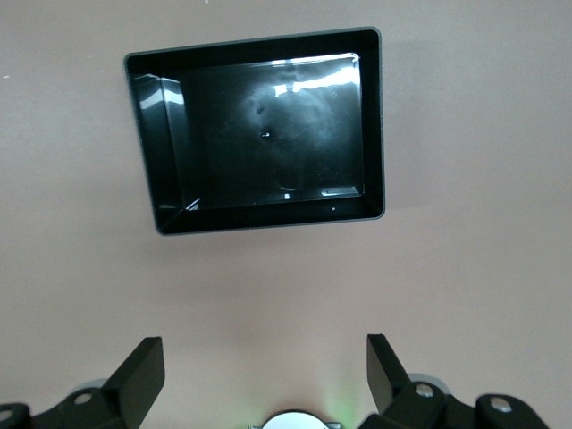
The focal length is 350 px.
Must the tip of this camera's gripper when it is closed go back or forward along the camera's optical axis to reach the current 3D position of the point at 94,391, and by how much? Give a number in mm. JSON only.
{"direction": "back", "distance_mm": 56}

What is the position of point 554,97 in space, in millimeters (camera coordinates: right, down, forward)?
(399, -177, 514)

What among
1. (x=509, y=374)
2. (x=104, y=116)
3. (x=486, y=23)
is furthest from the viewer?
(x=509, y=374)

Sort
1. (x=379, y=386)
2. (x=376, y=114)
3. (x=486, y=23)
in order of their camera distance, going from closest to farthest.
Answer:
(x=379, y=386)
(x=376, y=114)
(x=486, y=23)

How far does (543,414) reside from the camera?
2.201 feet

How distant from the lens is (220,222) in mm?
522

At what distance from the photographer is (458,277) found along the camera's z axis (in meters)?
0.600

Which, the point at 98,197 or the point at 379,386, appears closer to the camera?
the point at 379,386

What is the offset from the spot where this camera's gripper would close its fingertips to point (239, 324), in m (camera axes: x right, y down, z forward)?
(-0.081, 0.143, 0.480)

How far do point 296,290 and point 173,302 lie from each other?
0.228m

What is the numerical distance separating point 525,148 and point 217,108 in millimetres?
485

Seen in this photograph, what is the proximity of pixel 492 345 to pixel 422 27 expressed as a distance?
56.2cm

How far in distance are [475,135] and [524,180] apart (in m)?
0.112

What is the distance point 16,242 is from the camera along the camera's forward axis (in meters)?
0.617

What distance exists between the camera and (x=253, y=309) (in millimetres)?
634

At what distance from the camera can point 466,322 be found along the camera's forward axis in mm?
623

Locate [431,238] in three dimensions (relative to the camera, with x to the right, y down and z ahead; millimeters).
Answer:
(242, 38, 583)

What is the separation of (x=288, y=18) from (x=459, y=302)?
55.1cm

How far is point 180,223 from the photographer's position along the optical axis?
1.721ft

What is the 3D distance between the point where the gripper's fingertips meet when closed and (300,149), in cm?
42.5

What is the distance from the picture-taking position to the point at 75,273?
629 millimetres

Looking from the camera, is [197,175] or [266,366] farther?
[266,366]

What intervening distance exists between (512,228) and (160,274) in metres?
0.613

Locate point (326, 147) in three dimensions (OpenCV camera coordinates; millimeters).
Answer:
(61, -108, 552)

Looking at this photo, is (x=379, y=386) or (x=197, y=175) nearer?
(x=379, y=386)

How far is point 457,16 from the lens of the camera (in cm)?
49.1

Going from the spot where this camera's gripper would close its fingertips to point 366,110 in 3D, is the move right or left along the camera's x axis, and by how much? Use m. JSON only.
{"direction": "right", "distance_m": 0.127}
